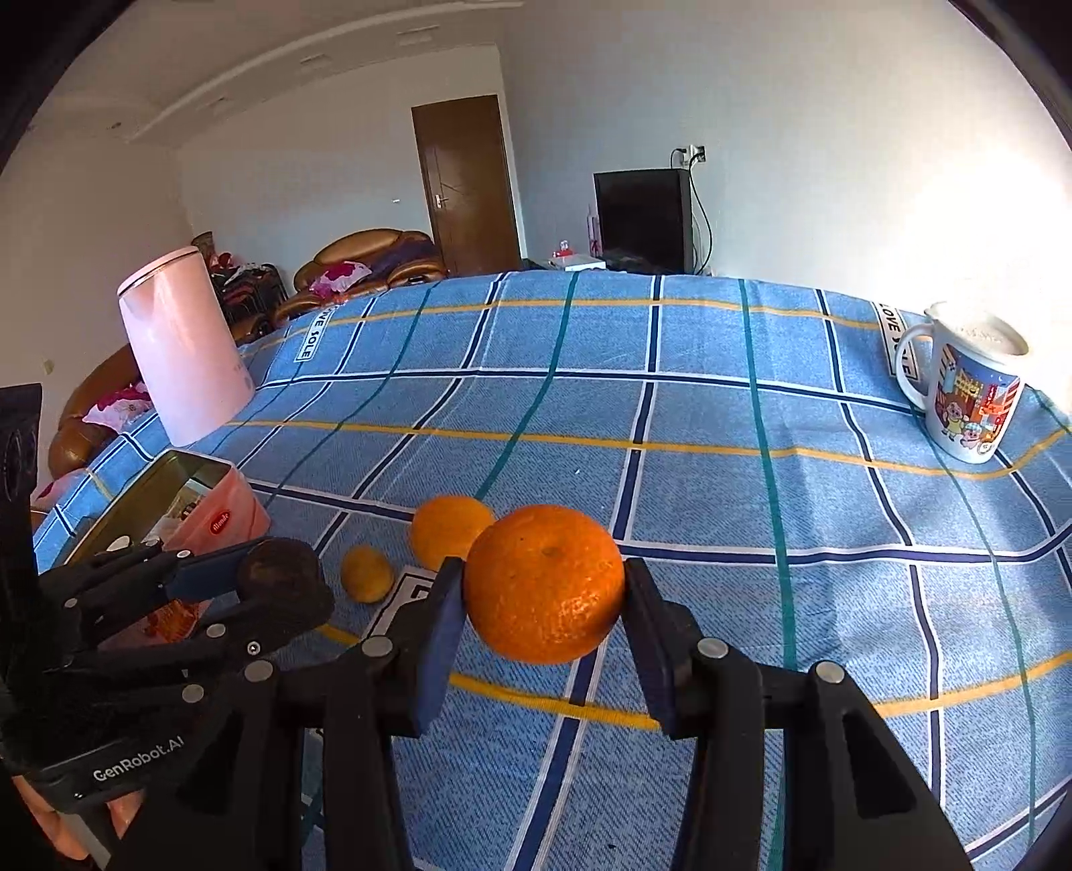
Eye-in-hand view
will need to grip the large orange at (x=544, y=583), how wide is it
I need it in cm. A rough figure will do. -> 4cm
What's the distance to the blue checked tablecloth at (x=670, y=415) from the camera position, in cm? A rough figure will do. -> 26cm
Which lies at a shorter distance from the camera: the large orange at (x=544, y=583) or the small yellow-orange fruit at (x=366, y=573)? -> the large orange
